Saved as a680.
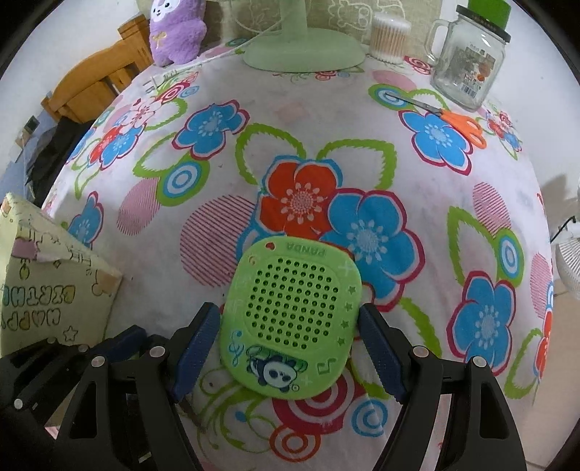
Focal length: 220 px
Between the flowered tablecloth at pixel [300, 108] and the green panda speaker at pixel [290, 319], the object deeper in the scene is the flowered tablecloth.
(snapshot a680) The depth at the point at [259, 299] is 4.7 inches.
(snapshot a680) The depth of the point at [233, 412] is 4.1 inches.
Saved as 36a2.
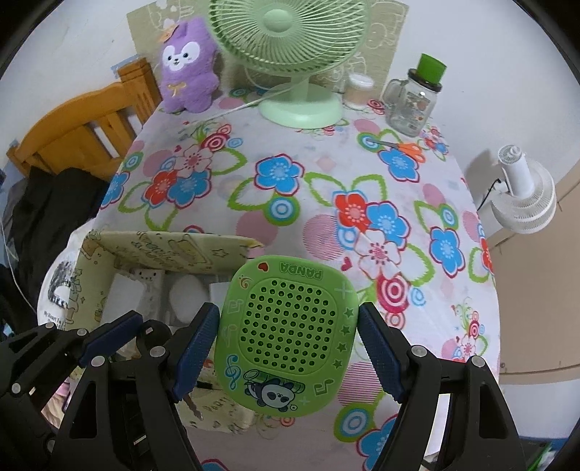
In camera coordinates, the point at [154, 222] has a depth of 11.0 inches.
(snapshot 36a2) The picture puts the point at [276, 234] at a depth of 11.1 inches.
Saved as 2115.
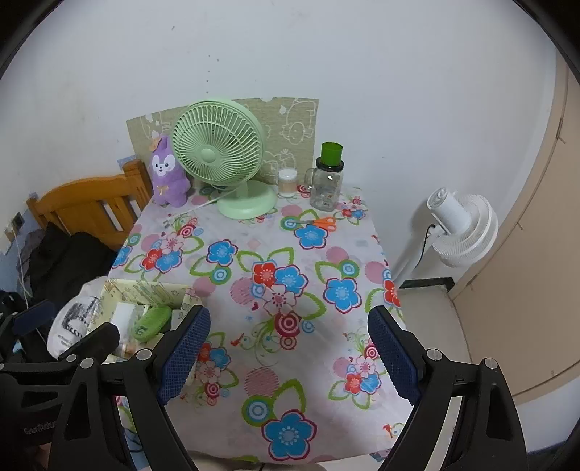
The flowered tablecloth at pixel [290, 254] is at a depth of 20.3 inches.
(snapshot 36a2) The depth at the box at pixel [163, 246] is 7.2 inches.
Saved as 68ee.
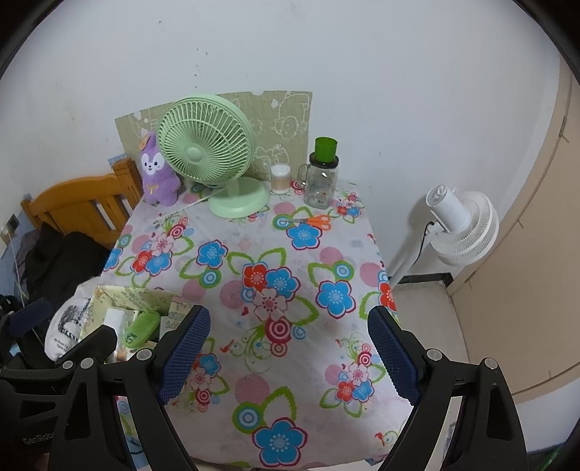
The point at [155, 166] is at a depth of 20.6 inches.
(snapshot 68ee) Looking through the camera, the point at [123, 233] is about 21.0 inches away.
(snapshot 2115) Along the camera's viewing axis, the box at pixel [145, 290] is 13.7 inches out.
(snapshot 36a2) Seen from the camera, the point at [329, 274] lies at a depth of 4.7 inches.
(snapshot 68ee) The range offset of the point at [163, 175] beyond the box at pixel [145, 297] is 8.4 inches.
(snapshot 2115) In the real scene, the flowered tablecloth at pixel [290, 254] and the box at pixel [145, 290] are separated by 12.7 inches, point to point.
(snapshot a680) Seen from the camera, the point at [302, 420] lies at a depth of 4.0 inches.
